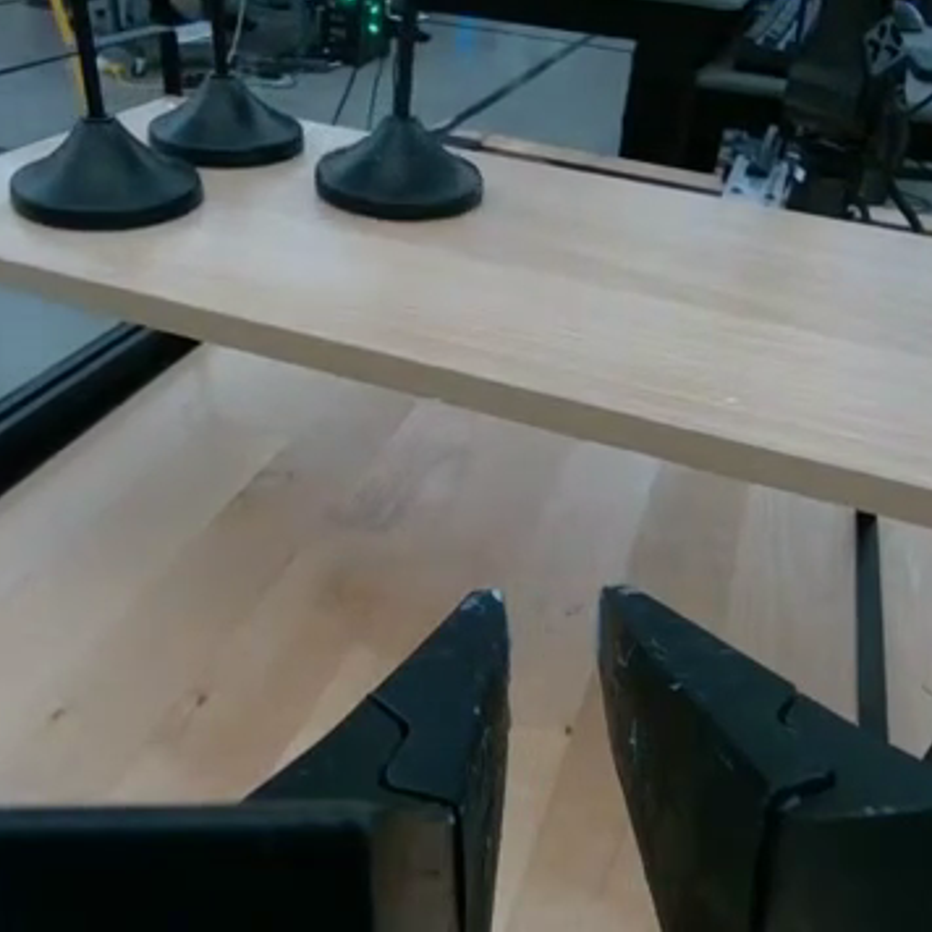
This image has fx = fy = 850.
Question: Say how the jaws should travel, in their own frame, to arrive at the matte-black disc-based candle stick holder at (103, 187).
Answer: 14.1 centimetres left, 4.7 centimetres up, 21.9 centimetres forward

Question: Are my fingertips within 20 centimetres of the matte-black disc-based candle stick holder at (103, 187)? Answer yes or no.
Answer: no

